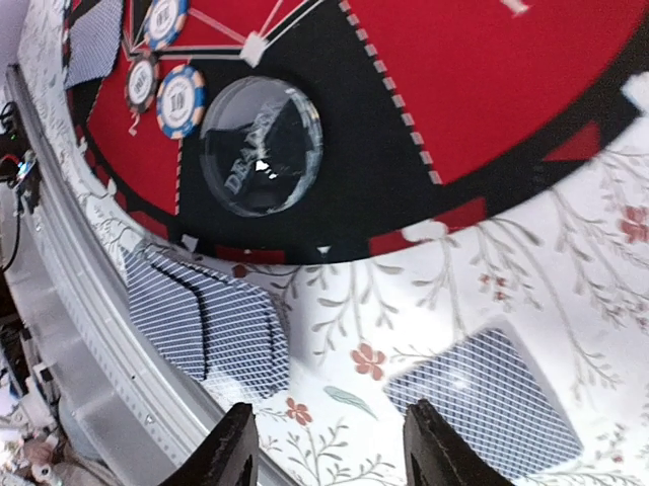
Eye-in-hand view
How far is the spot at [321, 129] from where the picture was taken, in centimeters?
13.0cm
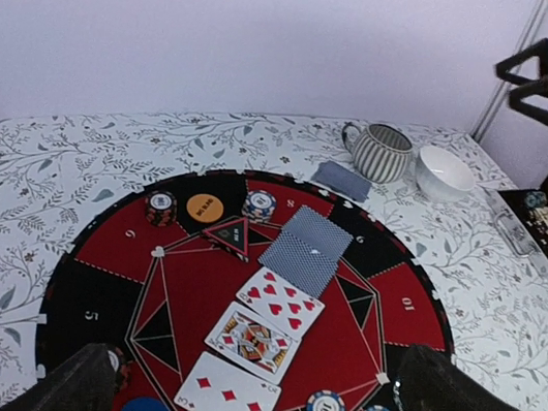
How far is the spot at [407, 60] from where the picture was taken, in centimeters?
66.5cm
